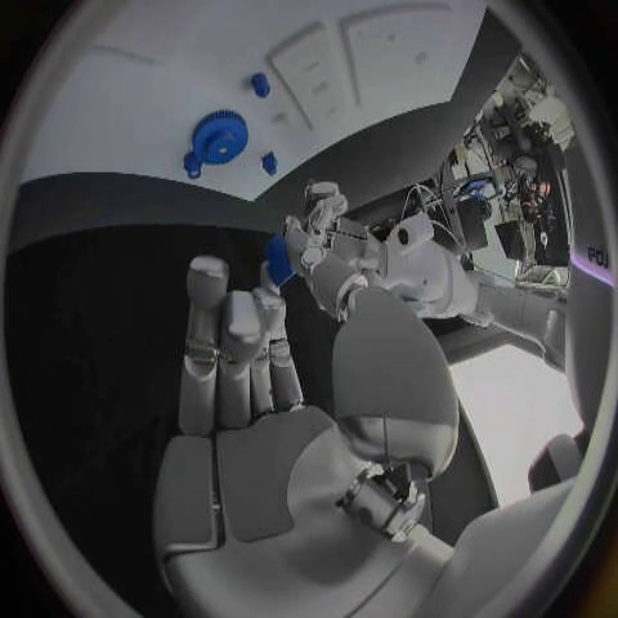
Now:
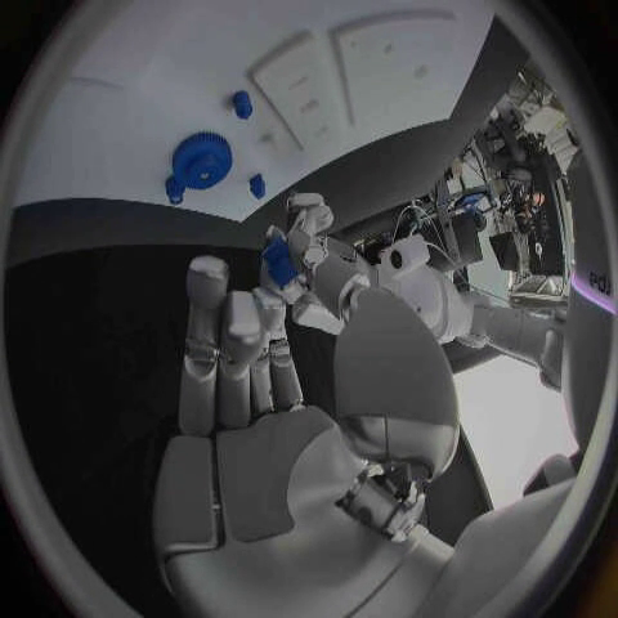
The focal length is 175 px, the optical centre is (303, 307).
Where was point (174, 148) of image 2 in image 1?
[194, 124]
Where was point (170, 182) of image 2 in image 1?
[189, 156]
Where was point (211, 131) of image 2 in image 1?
[230, 109]
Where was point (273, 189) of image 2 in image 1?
[285, 167]
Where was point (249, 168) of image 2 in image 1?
[262, 145]
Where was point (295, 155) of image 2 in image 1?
[305, 133]
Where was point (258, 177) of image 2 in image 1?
[270, 154]
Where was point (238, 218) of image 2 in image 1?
[252, 195]
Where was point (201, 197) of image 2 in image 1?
[218, 172]
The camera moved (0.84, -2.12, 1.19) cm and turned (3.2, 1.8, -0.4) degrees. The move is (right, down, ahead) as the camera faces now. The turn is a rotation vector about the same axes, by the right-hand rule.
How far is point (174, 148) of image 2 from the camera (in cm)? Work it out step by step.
Same point in image 1: (194, 124)
Lens distortion: too large to triangulate
Depth ≈ 10.3 cm
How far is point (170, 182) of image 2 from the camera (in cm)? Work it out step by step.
Same point in image 1: (189, 156)
Lens distortion: too large to triangulate
Depth ≈ 13.1 cm
